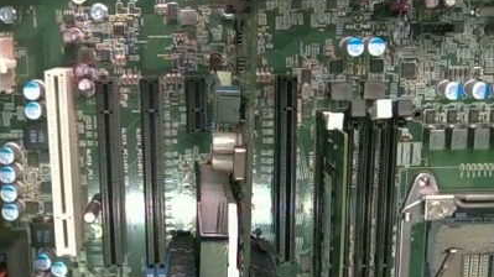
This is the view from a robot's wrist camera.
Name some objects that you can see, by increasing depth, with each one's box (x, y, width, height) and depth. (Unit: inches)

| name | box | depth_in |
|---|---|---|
| silver capacitor | [77, 79, 18, 19] | 8.5 |
| black expansion slot | [139, 78, 28, 188] | 8.5 |
| black expansion slot | [184, 77, 25, 57] | 8.6 |
| black expansion slot | [95, 79, 30, 186] | 8.6 |
| white PCI slot | [45, 68, 38, 188] | 8.7 |
| black expansion slot | [272, 75, 26, 187] | 8.7 |

